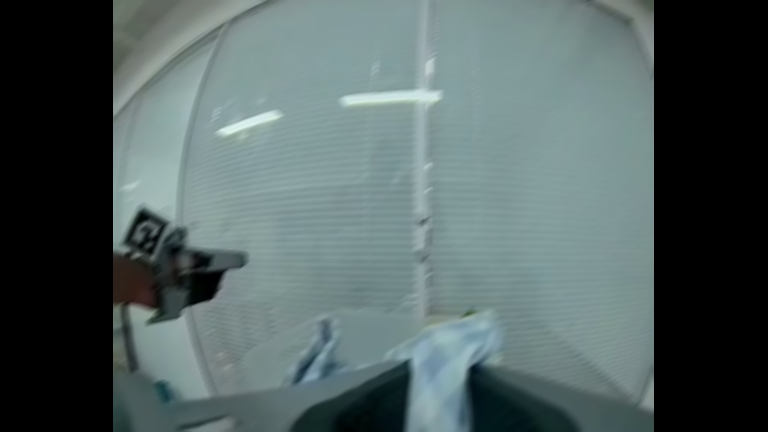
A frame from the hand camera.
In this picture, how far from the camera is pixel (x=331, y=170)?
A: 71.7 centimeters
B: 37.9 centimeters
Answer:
A
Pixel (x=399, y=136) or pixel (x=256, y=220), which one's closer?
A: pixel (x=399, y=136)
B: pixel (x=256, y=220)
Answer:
A
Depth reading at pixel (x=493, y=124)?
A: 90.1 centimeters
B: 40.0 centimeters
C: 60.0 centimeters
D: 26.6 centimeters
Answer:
C
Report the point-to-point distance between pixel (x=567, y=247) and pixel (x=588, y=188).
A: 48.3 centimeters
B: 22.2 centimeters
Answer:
B
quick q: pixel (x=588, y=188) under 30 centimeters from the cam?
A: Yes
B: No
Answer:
B
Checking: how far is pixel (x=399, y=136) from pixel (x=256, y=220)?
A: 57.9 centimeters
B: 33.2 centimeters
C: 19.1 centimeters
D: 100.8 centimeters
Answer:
A
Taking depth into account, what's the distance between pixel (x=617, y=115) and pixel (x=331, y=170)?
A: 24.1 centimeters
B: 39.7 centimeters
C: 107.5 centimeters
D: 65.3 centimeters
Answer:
C
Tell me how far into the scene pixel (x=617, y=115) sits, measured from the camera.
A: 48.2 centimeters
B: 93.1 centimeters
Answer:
A
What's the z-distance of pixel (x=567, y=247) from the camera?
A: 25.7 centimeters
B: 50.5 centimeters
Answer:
B
